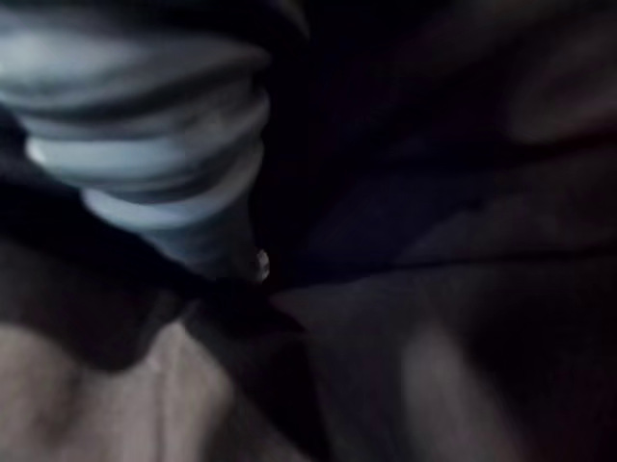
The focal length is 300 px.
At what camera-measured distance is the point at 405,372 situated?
0.234 feet

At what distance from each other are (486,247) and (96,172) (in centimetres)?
9.5

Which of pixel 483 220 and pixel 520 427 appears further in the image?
pixel 483 220

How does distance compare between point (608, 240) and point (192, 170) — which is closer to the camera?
point (192, 170)

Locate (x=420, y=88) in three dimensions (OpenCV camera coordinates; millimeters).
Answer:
(30, -37, 72)

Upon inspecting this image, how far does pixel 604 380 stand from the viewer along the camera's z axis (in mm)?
69

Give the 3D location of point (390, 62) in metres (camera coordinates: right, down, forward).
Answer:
(0.021, -0.041, 0.068)

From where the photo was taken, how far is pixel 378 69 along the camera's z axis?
6.8 cm

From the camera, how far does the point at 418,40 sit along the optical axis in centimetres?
6.5

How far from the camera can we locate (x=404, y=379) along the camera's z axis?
2.76 inches

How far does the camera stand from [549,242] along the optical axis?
3.36 inches

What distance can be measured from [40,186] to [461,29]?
101 mm

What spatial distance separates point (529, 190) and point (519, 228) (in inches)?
0.44

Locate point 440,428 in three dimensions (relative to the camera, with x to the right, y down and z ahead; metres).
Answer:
(0.030, 0.037, 0.062)

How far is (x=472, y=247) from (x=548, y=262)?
0.069ft

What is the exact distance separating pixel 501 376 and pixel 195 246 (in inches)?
3.09

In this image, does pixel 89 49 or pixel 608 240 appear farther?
pixel 608 240

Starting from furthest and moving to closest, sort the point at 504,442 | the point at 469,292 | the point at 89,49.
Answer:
the point at 469,292 → the point at 504,442 → the point at 89,49

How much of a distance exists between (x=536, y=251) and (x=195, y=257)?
3.67 inches

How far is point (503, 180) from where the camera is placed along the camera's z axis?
0.291ft

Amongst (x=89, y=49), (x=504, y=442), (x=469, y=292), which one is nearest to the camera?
(x=89, y=49)

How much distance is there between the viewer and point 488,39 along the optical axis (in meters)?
0.066

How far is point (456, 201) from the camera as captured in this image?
0.298 feet
